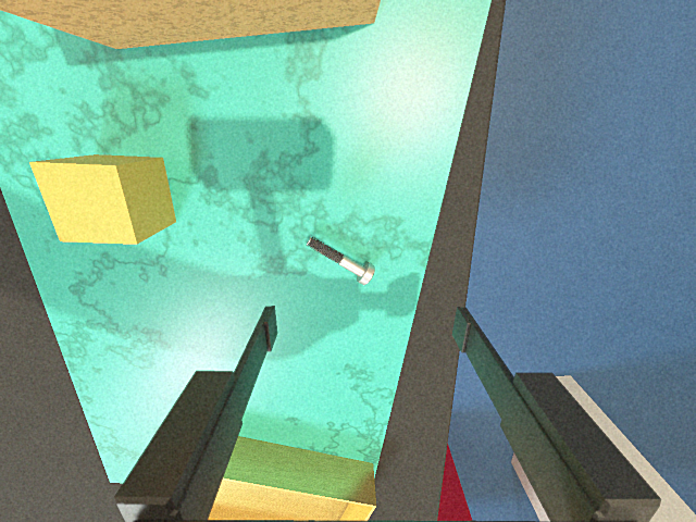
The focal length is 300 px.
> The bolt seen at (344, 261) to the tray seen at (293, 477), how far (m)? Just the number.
0.211
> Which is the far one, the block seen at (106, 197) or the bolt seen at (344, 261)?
bolt
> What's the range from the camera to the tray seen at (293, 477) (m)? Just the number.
0.265
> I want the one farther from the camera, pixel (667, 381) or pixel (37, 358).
pixel (667, 381)
